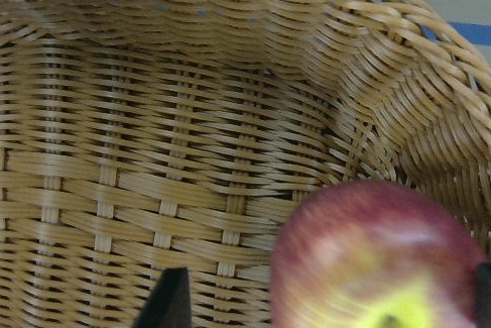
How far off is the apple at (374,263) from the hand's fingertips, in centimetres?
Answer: 1.7cm.
